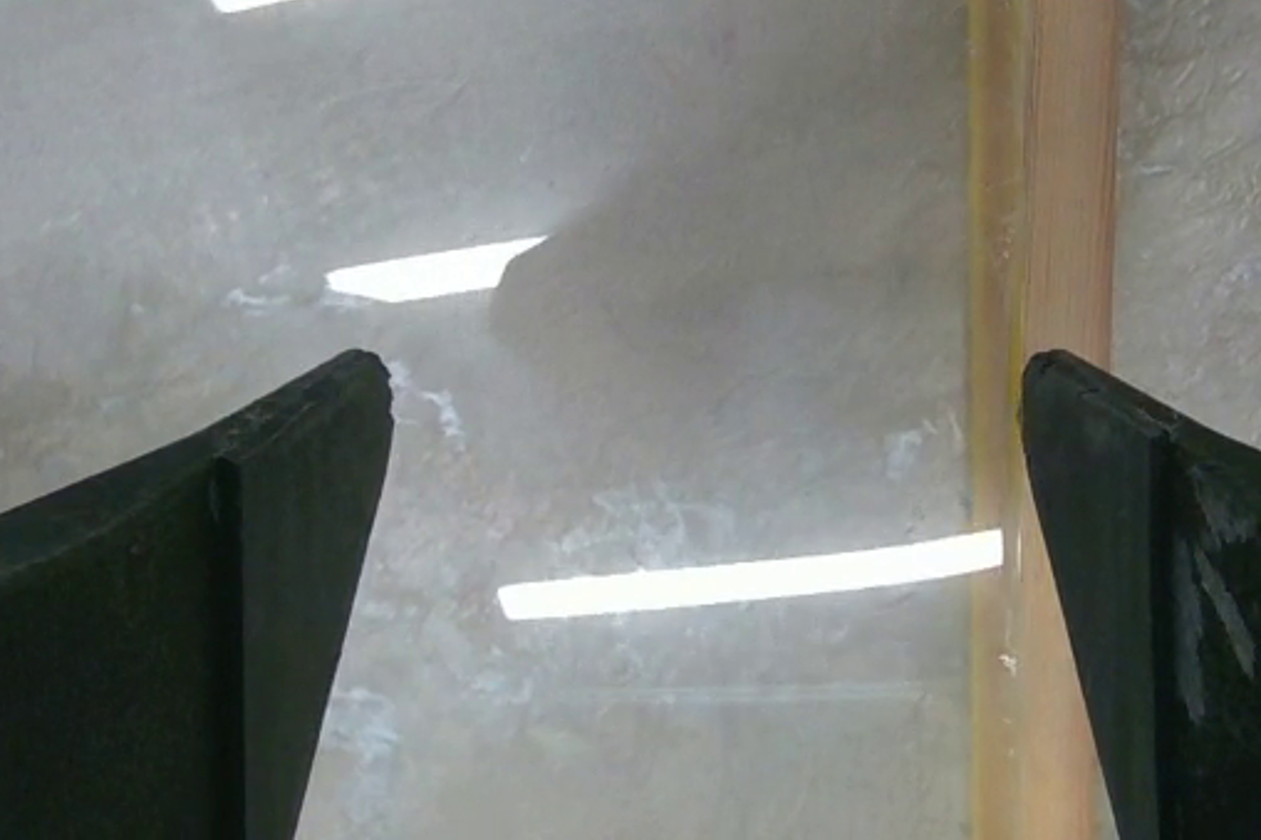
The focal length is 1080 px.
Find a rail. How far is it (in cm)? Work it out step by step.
Location: (1046, 23)
Endpoints: (967, 245), (1113, 245)
Apparent size = 1113 - 967 = 146 px
Real size ~ 2.6 cm
Distance = focal length * real size / apparent size = 1080 * 2.6 / 146 = 19.2 cm
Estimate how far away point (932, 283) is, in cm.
19.5
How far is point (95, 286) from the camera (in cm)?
20.3
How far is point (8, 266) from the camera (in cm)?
20.3
